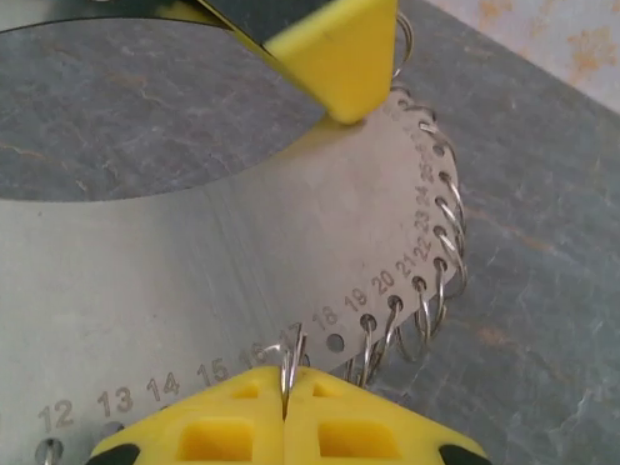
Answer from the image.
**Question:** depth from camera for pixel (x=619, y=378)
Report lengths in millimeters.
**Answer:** 316

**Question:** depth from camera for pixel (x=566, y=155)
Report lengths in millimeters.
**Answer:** 468

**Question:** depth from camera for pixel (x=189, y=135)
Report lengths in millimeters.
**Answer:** 417

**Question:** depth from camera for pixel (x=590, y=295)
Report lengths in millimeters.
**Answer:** 357

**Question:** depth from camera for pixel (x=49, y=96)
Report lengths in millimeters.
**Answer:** 428

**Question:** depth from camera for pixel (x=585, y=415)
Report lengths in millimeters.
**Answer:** 296

